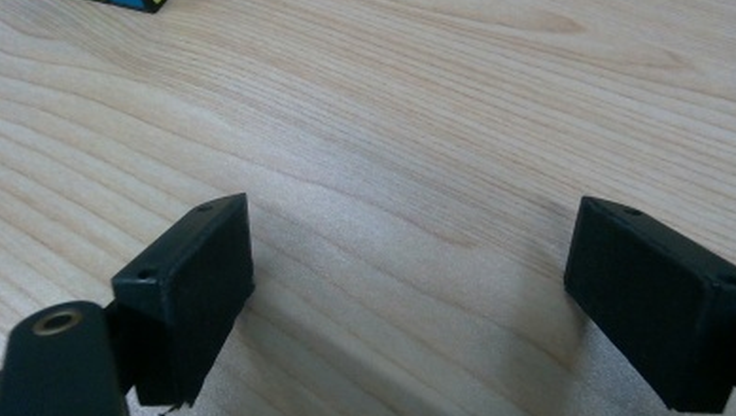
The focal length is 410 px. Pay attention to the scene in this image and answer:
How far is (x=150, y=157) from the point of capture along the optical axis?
11.8 centimetres

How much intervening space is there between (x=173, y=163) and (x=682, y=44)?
0.17m

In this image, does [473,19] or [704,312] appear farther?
[473,19]

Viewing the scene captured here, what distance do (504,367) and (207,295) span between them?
0.07m

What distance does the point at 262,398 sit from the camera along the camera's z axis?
89 millimetres

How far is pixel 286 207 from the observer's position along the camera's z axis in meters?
0.11

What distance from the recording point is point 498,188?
0.371 ft

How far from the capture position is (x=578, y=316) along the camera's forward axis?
9.7cm

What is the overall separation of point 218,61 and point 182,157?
1.53 inches

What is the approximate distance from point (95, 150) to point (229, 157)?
0.04 meters

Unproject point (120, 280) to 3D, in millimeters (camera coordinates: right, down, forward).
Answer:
(-35, 10, 58)

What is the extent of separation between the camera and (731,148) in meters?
0.12

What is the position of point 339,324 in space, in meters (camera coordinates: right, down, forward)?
(-0.007, 0.027, 0.097)

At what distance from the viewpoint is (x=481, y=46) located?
13.8 cm

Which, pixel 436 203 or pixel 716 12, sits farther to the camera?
pixel 716 12

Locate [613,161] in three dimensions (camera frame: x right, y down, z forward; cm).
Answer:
(7.0, -1.3, 11.7)

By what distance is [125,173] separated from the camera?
0.380ft

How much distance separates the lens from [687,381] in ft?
0.21

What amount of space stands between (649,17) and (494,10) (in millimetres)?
55

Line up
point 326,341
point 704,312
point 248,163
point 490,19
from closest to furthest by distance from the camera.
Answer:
point 704,312 < point 326,341 < point 248,163 < point 490,19

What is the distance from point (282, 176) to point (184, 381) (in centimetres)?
6.3

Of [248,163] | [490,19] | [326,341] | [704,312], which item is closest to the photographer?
[704,312]

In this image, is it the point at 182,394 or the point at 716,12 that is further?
the point at 716,12
